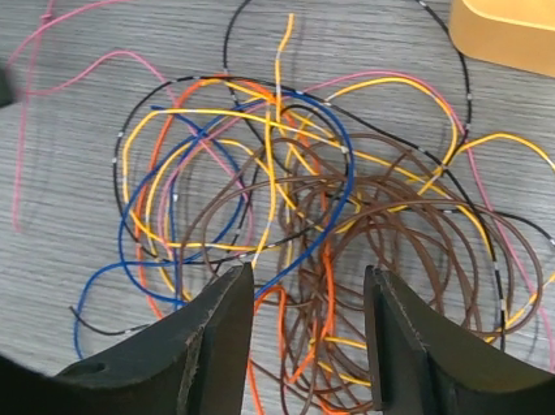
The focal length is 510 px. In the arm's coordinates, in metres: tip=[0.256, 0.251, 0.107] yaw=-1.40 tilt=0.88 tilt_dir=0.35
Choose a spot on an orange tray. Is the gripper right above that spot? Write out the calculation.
Orange tray: at (510, 21)
Spot straight below the gripper: (354, 258)
Error right in the image ≈ 0.059 m
Error up in the image ≈ 0.084 m
Image right, in the arm's axes = (cos(yaw), sin(yaw)) = (cos(-1.40), sin(-1.40)) = (0.170, -0.985)
Image up, in the arm's axes = (-sin(yaw), cos(yaw)) = (0.985, 0.170)
Move = error right × image right + error up × image up = 0.059 × (0.170, -0.985) + 0.084 × (0.985, 0.170) = (0.093, -0.044) m
New position = tip + move = (0.256, 0.251) + (0.093, -0.044) = (0.349, 0.207) m
Distance to move = √(0.093² + (-0.044)²) = 0.103 m
Lined up (within 0.02 m)? 0.103 ≥ 0.02, so no
